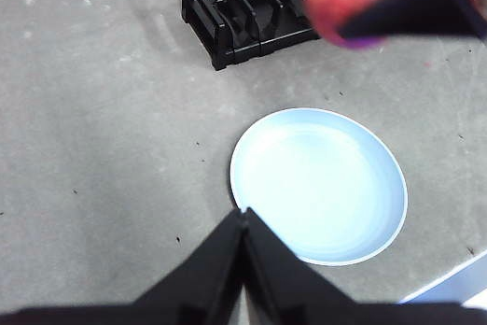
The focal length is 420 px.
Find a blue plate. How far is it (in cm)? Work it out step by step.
Location: (323, 181)
Endpoints: (252, 125), (391, 241)
Size in pixels = sqrt((391 - 252)^2 + (241 - 125)^2) = 181 px
True size ≈ 19.8 cm
Depth = focal length * true size / size in pixels = 420 * 19.8 / 181 = 45.9 cm
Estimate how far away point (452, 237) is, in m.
0.47
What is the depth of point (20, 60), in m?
0.55
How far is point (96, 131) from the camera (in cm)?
50.2
